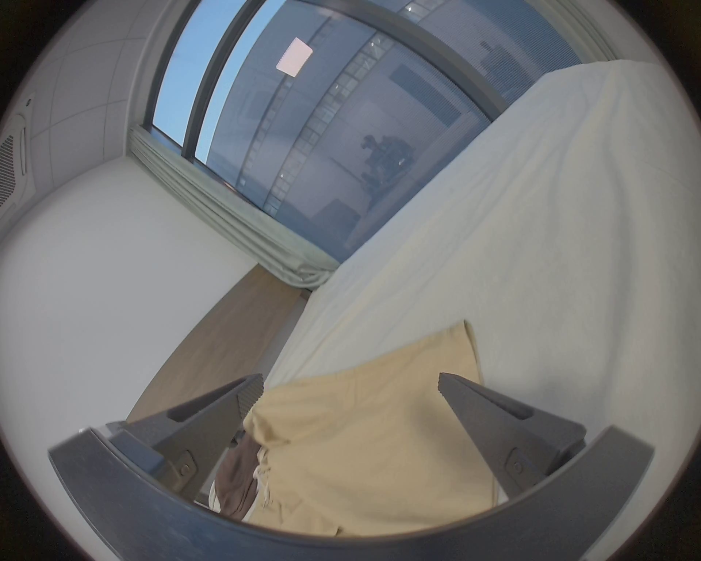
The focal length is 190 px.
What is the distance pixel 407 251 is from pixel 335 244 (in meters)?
0.885

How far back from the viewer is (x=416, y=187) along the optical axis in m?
0.966

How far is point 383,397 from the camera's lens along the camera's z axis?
224 millimetres

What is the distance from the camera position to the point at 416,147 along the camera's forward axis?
33.14 inches

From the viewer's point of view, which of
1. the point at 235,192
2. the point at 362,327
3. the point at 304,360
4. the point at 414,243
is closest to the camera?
the point at 362,327

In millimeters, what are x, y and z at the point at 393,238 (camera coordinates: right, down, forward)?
(158, -154, 667)

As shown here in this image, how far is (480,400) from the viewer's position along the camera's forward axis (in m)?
0.056

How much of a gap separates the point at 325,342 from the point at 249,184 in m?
1.248

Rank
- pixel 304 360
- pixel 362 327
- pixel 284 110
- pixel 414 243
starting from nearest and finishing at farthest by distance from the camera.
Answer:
1. pixel 362 327
2. pixel 414 243
3. pixel 304 360
4. pixel 284 110

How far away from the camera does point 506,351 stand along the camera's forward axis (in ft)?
0.436

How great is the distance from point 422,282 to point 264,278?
1171 millimetres

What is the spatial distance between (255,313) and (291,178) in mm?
879

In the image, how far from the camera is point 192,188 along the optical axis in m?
1.043

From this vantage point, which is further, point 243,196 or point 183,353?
point 243,196

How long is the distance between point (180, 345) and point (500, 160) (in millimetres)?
1438

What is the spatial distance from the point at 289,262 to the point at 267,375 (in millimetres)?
708

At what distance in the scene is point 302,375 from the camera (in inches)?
20.26

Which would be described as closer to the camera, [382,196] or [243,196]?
[382,196]

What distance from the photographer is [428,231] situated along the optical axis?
17.55 inches

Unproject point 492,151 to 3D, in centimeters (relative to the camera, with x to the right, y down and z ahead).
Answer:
(40.7, -36.9, 38.8)

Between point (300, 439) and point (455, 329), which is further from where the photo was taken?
point (300, 439)

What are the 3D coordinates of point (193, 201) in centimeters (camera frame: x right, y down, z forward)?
(-115.4, -58.6, 109.0)

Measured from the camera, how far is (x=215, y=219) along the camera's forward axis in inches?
44.57
